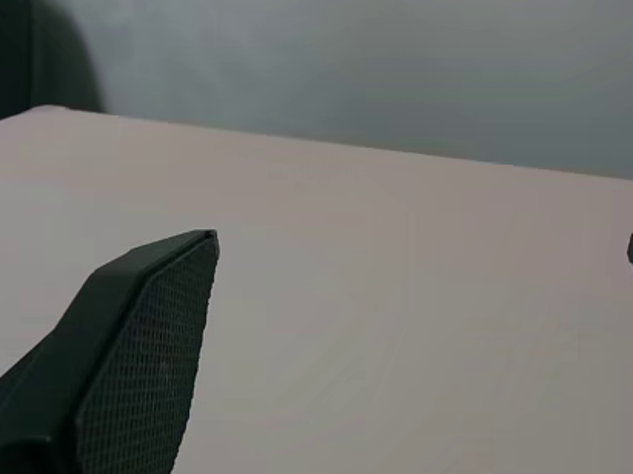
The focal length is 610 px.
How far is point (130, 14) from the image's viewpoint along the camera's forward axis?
874mm

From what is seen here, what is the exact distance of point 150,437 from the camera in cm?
7.6

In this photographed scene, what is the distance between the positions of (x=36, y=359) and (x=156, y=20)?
34.53 inches

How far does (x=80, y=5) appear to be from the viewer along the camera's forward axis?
90.5cm

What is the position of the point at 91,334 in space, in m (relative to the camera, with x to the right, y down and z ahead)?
(-0.024, 0.011, 0.069)

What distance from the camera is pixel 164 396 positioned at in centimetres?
8.0

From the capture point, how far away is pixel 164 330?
81mm

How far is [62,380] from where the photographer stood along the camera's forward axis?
0.063m

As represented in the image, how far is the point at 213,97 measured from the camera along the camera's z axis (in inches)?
34.27

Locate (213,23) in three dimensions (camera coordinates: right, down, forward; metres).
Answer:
(-0.140, -0.291, 0.820)

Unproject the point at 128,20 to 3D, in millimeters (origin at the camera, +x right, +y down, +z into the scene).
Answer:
(-273, -315, 879)

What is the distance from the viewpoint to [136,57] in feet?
2.963

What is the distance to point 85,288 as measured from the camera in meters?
0.077
